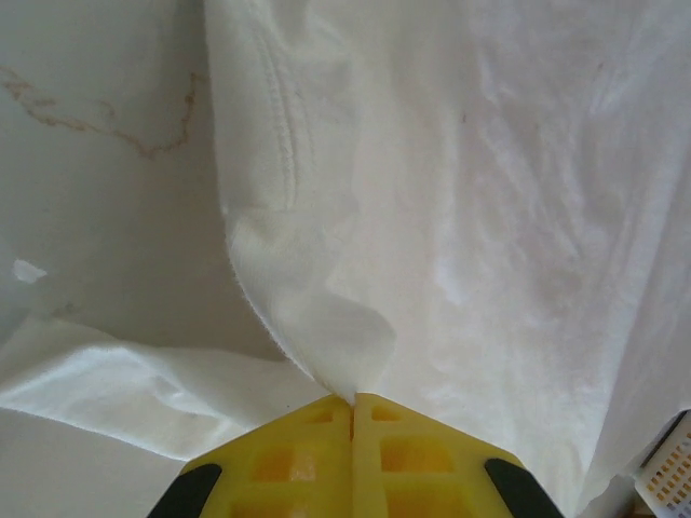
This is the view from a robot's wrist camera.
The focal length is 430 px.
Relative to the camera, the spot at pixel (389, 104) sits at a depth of 14 centimetres.
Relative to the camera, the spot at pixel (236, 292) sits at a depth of 15 centimetres.
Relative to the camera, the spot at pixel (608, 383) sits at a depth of 36 centimetres.
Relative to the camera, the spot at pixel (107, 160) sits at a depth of 11 centimetres.
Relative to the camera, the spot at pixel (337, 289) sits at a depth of 17 centimetres.
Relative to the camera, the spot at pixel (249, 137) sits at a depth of 13 centimetres.
